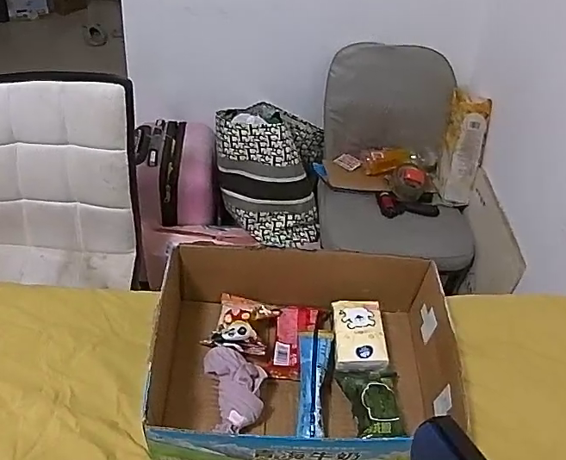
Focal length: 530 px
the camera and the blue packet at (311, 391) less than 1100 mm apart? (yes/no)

Yes.

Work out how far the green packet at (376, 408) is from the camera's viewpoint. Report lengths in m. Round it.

0.56 m.

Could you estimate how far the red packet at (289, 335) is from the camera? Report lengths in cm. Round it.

64 cm.

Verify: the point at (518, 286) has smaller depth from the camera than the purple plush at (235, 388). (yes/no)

No.

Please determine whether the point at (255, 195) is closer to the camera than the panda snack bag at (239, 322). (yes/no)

No.

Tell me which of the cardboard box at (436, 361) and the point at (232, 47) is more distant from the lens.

The point at (232, 47).

